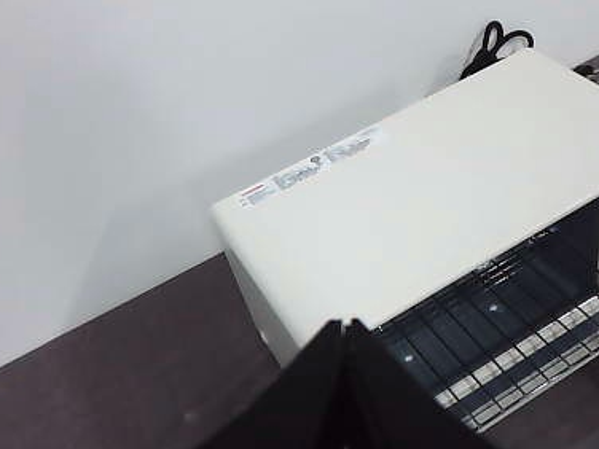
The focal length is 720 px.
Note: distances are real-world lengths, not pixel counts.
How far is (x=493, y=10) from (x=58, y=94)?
0.527 metres

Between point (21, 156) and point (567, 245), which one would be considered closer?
point (567, 245)

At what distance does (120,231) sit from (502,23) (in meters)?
0.539

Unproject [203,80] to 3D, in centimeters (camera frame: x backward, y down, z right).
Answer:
(-76.8, -15.3, -10.2)

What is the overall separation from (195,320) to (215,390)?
105 mm

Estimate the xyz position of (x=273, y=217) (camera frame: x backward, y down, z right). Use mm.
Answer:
(-603, -6, -22)

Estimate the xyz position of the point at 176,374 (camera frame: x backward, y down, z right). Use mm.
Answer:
(-791, 161, -131)

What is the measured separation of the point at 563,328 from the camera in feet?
2.156

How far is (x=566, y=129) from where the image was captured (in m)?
0.599

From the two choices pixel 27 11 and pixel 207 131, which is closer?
pixel 27 11

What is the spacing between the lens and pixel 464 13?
0.872 m

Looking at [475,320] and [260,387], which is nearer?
[475,320]

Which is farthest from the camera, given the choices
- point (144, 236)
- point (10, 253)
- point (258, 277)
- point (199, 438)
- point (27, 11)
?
point (144, 236)

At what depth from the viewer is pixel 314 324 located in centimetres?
51.4

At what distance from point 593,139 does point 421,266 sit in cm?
19.1

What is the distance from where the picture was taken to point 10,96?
690 millimetres

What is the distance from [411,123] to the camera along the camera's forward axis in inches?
25.62

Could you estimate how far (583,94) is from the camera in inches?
24.64

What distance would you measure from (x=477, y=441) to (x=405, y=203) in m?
0.497

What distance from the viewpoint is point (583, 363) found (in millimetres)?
672

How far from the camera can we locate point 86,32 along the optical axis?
0.686 m

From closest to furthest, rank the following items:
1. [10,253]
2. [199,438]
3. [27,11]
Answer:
1. [27,11]
2. [199,438]
3. [10,253]

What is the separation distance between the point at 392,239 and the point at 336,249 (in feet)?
0.144
